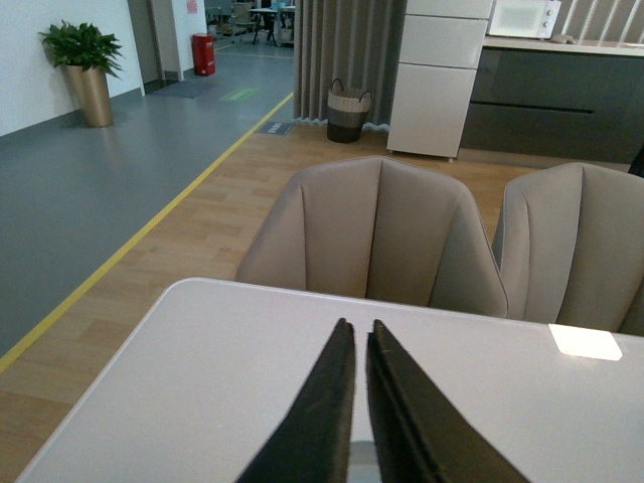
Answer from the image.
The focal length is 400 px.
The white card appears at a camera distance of 24 inches.
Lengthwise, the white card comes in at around 4 inches.
